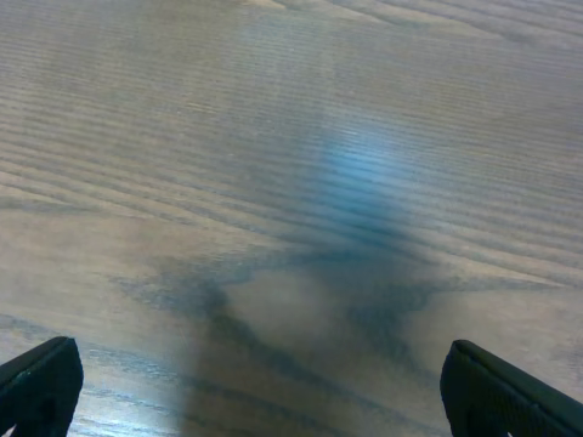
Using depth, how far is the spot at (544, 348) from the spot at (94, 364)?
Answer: About 21.7 centimetres, straight-line.
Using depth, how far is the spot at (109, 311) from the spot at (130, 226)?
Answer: About 4.6 centimetres, straight-line.
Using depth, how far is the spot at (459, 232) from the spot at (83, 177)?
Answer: About 21.2 centimetres, straight-line.
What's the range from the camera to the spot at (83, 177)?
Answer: Somewhere near 21.4 centimetres.
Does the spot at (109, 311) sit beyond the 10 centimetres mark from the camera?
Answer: yes
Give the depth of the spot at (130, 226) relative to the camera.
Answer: Maybe 20.5 centimetres.
